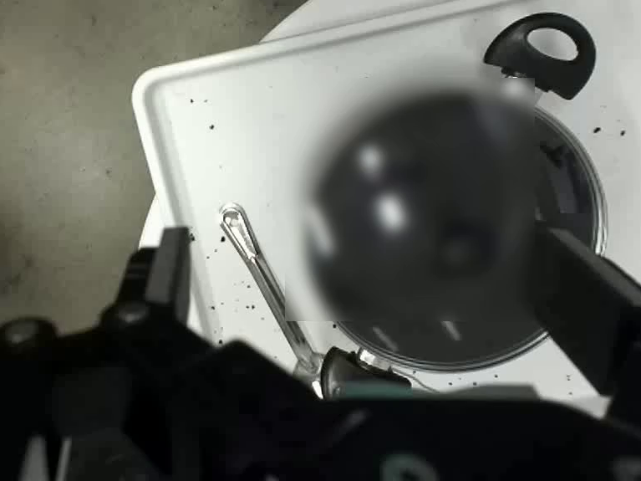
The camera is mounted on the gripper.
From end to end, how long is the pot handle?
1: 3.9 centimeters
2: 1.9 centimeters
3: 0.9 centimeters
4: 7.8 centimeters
4
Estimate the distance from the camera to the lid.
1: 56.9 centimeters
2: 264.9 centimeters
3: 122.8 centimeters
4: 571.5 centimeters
1
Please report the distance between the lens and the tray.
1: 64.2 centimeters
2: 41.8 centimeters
1
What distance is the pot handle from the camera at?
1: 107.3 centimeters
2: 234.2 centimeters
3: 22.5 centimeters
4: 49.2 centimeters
4
